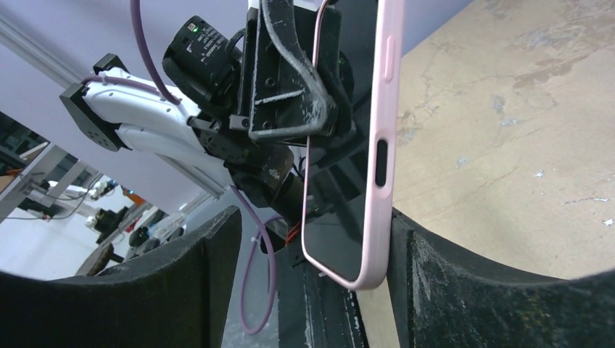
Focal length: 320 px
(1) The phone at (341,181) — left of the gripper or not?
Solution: Nope
